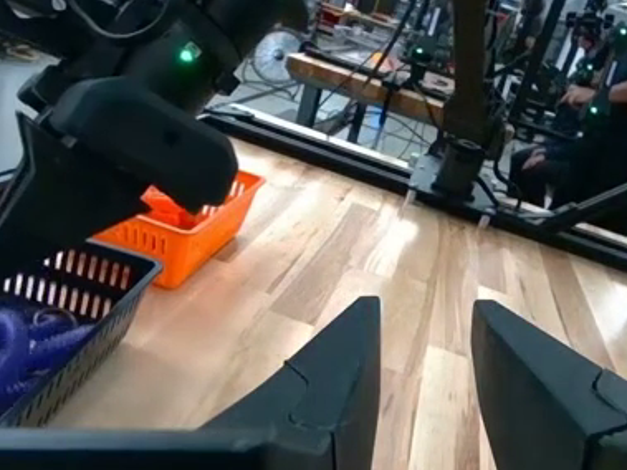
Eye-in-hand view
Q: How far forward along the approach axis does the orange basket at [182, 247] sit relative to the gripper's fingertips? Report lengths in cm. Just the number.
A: 25.4
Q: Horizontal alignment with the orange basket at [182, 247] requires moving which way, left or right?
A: left
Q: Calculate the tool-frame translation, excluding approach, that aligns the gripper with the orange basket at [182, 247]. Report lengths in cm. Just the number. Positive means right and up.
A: [-15.6, -8.2]
